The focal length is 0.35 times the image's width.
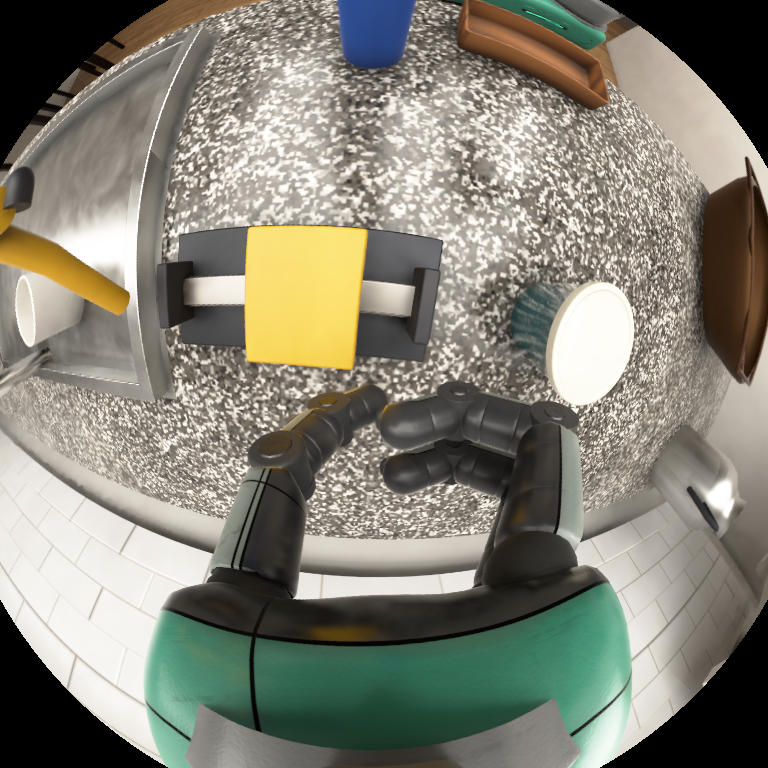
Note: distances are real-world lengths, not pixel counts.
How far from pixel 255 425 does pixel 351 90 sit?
0.36 metres

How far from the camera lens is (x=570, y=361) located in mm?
166

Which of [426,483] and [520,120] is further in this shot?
[520,120]

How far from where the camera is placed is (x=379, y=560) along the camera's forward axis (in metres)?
0.48

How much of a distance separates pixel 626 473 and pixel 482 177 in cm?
62.3

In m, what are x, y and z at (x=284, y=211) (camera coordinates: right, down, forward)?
(-0.085, -0.147, 0.182)

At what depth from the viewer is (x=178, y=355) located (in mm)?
227

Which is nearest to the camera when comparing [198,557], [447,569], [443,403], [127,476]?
[443,403]

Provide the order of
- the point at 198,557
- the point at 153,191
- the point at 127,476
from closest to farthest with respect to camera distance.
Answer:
the point at 153,191
the point at 127,476
the point at 198,557

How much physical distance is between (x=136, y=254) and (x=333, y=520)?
408 mm

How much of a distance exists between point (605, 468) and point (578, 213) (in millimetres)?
438

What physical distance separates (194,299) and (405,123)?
9.13 inches

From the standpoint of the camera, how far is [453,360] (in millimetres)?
251

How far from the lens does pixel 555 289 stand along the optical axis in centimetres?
17.9

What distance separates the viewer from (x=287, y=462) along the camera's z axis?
0.242 ft

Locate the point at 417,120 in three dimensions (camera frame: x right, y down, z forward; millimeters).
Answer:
(29, -232, 150)

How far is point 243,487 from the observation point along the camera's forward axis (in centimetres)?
6.4

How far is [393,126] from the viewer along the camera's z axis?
15.3 cm

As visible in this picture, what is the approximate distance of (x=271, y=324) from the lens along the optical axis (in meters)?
0.14

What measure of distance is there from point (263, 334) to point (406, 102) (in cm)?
24.0

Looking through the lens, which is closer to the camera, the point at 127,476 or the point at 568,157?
the point at 568,157

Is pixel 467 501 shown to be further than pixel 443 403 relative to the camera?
Yes

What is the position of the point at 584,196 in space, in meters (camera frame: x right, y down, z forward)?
(0.217, -0.203, 0.177)
